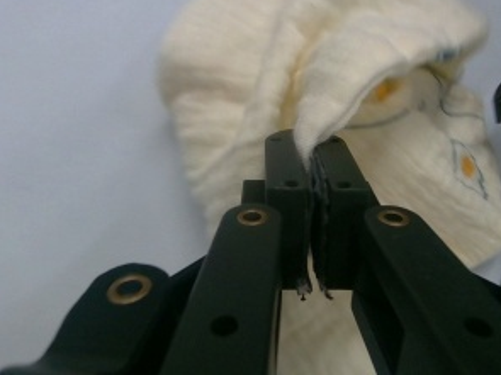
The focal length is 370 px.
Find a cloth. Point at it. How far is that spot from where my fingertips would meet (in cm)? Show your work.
Where the fingertips would meet: pixel (293, 155), depth ≈ 10.8 cm
Cloth: pixel (335, 46), depth ≈ 12.9 cm
Forward = object depth − fingertip depth = 12.9 − 10.8 = 2.1 cm
Right of the fingertips ≈ 1.6 cm
Down from the fingertips ≈ -3.9 cm
Distance = √(forward² + right² + down²) = √(2.1² + 1.6² + (-3.9)²) = 4.7 cm
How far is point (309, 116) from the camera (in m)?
0.12
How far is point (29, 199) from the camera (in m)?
0.15
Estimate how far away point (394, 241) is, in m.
0.07
